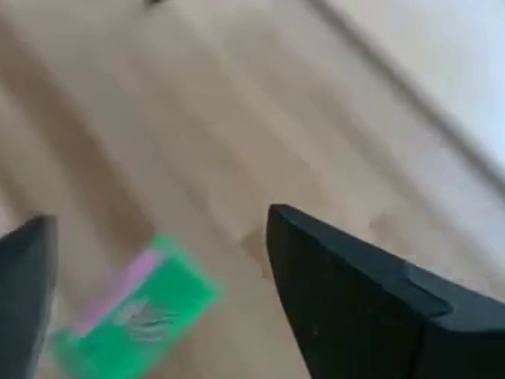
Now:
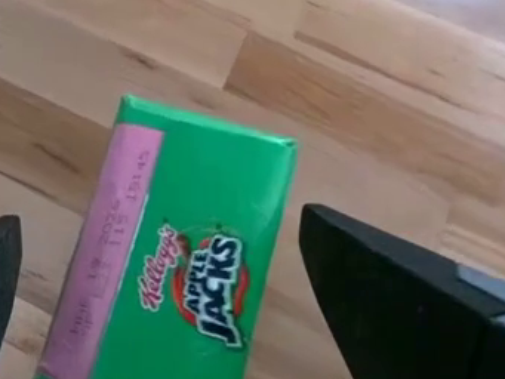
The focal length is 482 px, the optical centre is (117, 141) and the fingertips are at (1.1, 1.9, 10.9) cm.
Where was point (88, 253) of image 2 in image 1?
[108, 290]
